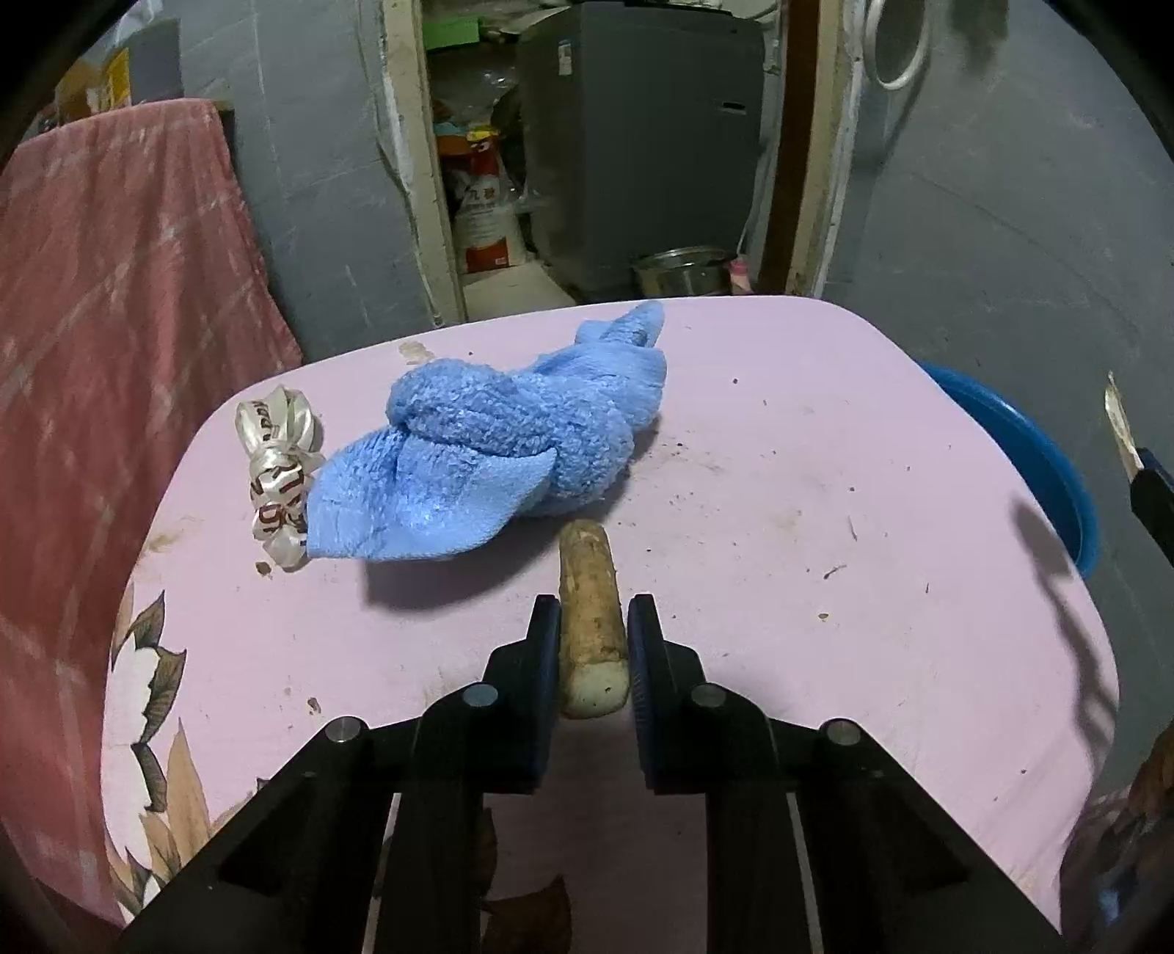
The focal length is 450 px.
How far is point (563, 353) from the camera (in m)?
0.15
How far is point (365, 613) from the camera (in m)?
0.13
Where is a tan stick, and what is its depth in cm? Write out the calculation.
Location: (591, 616)
Edges: (561, 621), (622, 616)
Apparent size = √((622 - 561)² + (621 - 616)²) = 61 px
Real size ≈ 1.5 cm
Distance = focal length × real size / apparent size = 450 × 1.5 / 61 = 11.1 cm
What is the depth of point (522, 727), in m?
0.07
